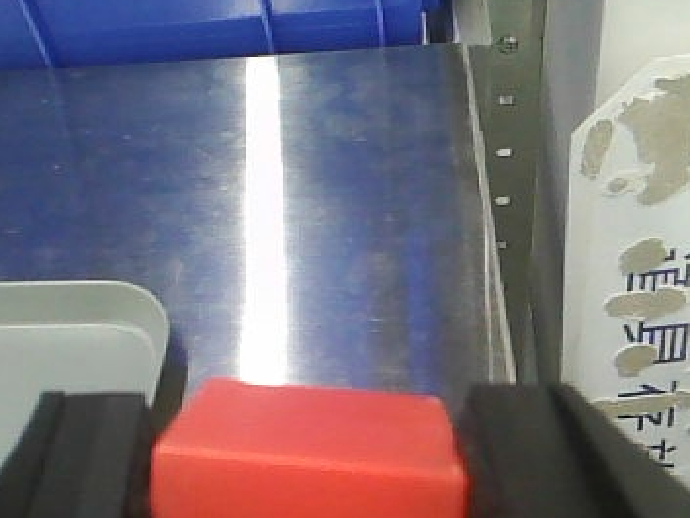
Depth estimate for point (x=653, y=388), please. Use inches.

About 40 in from the camera.

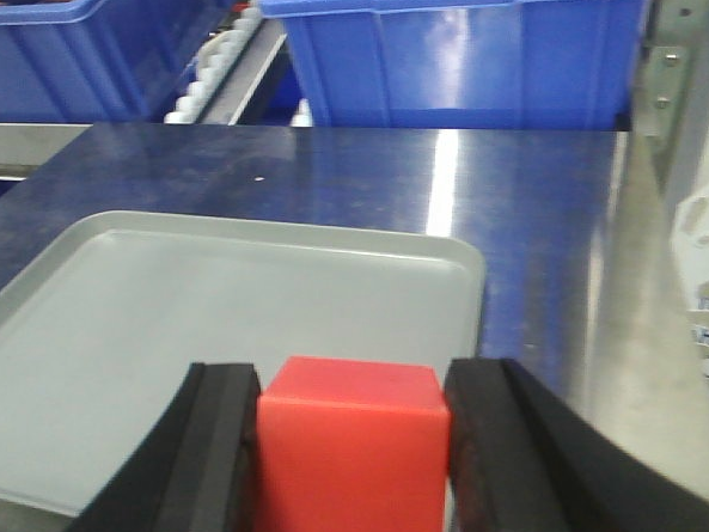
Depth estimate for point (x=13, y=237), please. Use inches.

About 22 in from the camera.

